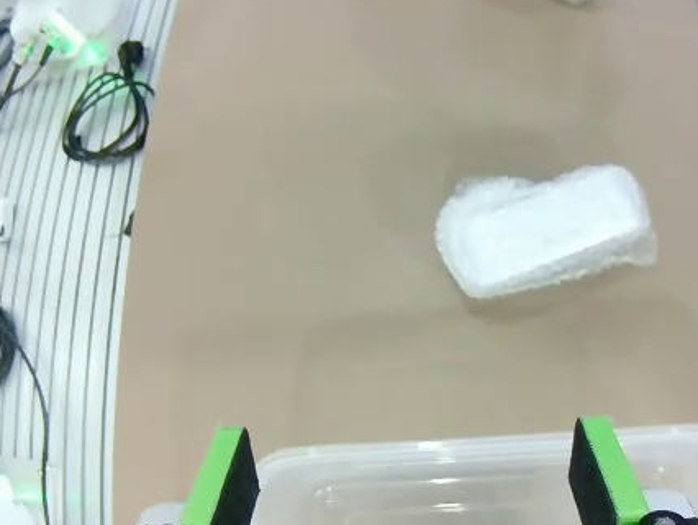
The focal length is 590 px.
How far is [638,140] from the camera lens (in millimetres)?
487

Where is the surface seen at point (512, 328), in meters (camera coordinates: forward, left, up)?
(0.460, -0.129, -0.053)

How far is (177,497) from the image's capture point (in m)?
0.476

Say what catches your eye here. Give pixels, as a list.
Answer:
- clear plastic tub (305, 478)

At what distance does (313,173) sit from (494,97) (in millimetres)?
182

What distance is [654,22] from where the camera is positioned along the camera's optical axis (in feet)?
1.714

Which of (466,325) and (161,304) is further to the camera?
(161,304)

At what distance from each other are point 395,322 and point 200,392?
18.1 centimetres

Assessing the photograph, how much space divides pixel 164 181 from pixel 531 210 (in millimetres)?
365

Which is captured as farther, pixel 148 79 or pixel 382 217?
pixel 148 79

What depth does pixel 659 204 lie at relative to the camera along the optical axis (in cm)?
46.5

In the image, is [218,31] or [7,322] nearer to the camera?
[218,31]

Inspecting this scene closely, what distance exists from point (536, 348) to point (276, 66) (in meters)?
0.382

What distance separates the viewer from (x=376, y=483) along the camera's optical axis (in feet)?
1.460

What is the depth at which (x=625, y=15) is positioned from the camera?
0.532 m

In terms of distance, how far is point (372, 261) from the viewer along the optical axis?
505mm

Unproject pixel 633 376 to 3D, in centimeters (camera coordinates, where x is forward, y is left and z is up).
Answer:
(42.6, -22.2, -9.0)

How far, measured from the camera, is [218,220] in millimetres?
553
